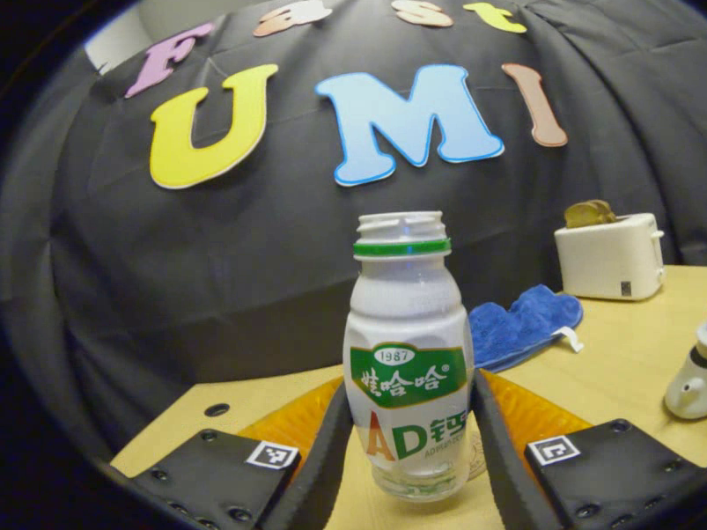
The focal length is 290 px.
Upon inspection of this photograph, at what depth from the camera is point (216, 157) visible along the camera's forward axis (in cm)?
52.3

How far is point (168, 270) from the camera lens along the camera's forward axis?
1.712ft

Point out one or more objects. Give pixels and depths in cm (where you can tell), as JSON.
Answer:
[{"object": "white bottle", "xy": [404, 301], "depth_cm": 10.1}, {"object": "teapot", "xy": [692, 388]}]

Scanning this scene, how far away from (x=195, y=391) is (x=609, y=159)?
138.6 centimetres

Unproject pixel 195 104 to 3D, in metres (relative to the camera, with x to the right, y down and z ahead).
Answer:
(-0.436, -0.444, 0.522)

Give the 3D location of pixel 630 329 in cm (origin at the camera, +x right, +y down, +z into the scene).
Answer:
(40.9, 12.3, 25.9)

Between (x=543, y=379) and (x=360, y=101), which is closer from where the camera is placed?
(x=543, y=379)

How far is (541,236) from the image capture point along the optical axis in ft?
1.772

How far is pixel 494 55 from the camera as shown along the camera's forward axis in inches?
21.11

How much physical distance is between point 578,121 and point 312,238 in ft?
2.845

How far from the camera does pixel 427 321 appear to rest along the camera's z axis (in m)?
0.100

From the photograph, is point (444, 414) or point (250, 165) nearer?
point (444, 414)

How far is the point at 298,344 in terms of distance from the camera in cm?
53.4

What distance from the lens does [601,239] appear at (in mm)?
369

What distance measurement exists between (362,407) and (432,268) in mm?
77

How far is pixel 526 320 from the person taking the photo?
37.7 centimetres

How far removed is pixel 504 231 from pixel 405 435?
1.820 ft

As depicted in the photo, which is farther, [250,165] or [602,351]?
[250,165]
